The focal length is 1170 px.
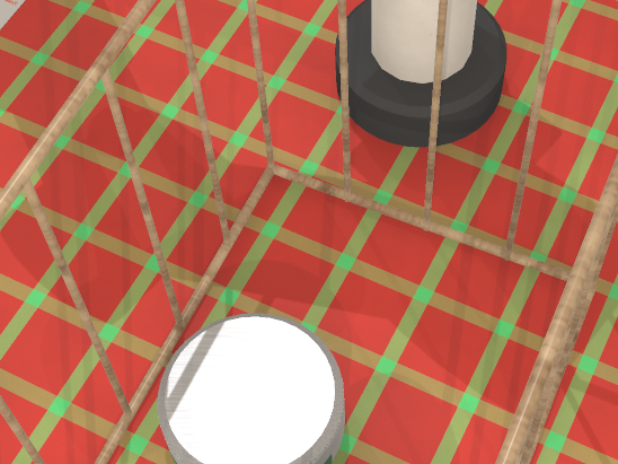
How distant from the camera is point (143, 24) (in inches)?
27.50

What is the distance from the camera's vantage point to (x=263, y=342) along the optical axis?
0.546 m

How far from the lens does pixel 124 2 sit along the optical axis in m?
0.708

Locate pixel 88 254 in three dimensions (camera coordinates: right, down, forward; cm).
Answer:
(-11.5, 1.2, 61.7)

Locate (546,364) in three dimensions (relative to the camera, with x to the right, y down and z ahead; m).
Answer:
(0.070, 0.039, 0.345)

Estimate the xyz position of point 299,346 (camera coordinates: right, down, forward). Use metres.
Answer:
(-0.004, 0.053, 0.544)

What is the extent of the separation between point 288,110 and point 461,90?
0.102 m

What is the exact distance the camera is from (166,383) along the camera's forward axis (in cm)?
53.8

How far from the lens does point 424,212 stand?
60.1 centimetres

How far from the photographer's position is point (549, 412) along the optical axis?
1.833 ft

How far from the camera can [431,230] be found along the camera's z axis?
61.0cm

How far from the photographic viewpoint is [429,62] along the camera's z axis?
23.94 inches

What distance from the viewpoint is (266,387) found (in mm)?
534
